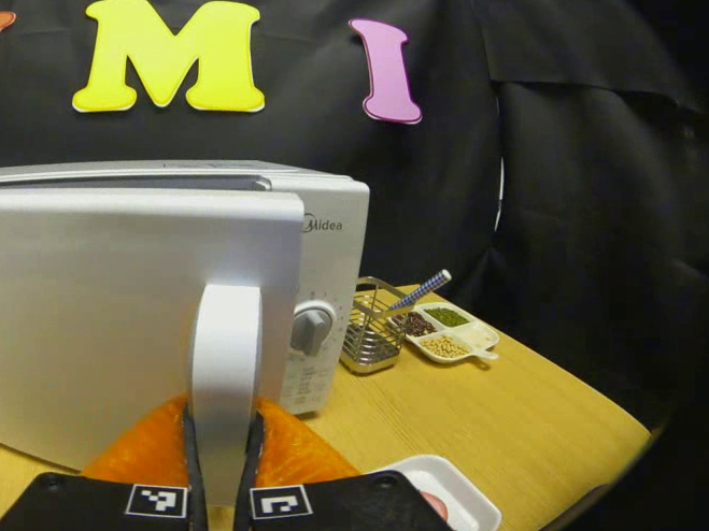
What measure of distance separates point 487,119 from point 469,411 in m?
0.852

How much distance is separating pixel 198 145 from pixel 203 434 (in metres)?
0.558

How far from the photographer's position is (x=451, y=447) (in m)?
0.291

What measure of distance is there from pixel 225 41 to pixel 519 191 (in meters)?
0.825

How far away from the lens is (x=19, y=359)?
0.303 ft

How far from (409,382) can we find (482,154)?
743 millimetres

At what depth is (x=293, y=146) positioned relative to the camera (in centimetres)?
60.5

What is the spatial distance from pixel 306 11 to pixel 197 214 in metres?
0.741

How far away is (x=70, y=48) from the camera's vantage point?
318 millimetres

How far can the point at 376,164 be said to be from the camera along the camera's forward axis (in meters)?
0.705

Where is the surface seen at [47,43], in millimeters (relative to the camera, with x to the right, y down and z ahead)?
(-467, -446, 284)

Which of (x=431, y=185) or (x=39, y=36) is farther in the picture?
(x=431, y=185)

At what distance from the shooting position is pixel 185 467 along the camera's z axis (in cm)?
7.3

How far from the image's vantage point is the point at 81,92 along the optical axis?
1.187 ft

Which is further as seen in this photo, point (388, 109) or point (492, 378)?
point (388, 109)

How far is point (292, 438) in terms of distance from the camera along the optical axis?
9.8 cm

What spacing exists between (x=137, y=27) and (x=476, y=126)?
841 millimetres

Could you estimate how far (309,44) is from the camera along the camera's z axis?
573 millimetres

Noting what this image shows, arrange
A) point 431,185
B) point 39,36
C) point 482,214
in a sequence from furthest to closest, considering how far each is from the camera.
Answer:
point 482,214 → point 431,185 → point 39,36

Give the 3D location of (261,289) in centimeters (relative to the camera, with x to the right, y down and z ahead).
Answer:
(-3.2, 1.0, 11.6)

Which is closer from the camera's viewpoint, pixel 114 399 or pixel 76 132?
pixel 114 399

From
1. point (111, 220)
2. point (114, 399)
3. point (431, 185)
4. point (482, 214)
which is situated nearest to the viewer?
point (111, 220)

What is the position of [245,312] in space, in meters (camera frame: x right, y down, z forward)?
(-0.034, 0.017, 0.104)
